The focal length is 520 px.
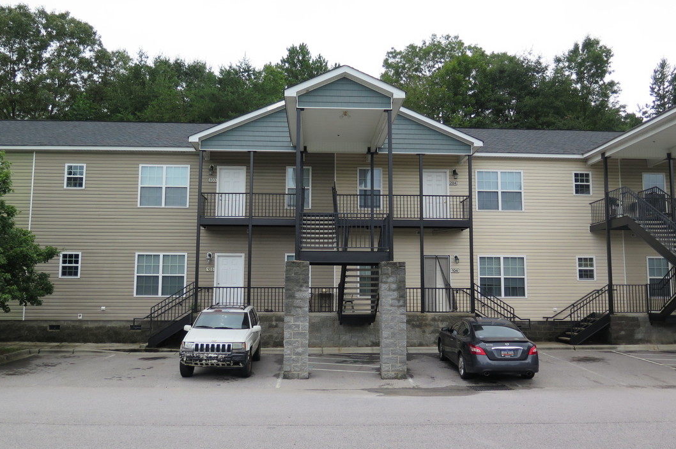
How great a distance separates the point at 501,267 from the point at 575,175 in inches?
197

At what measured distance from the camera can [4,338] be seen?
19.0 m

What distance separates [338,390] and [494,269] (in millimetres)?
11095

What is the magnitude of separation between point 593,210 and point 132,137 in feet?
62.6

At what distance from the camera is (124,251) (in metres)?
19.8

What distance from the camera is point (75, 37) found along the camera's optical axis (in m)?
44.8

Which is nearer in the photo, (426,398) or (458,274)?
(426,398)

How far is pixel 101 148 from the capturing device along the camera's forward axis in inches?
790

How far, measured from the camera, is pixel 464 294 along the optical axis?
19354 mm

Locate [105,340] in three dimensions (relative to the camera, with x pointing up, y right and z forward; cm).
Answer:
(-423, -847, 1890)

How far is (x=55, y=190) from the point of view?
2003 centimetres

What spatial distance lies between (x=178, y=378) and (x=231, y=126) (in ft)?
31.1

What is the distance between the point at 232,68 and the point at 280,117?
25.8m

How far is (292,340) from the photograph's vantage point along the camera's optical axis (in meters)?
12.8

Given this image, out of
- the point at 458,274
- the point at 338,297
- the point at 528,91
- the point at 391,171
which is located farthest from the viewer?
the point at 528,91

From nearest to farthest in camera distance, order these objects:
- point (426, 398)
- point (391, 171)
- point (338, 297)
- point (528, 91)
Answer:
point (426, 398), point (391, 171), point (338, 297), point (528, 91)

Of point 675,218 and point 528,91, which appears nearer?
point 675,218

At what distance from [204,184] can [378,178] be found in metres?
6.84

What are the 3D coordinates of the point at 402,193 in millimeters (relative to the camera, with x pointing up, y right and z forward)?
(1231, 2577, 20765)

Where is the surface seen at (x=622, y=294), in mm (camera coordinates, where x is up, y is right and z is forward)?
(-2743, 11113, 20162)

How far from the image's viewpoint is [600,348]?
17537mm

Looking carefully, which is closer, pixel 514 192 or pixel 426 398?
pixel 426 398

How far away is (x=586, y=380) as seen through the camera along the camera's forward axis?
12848 mm
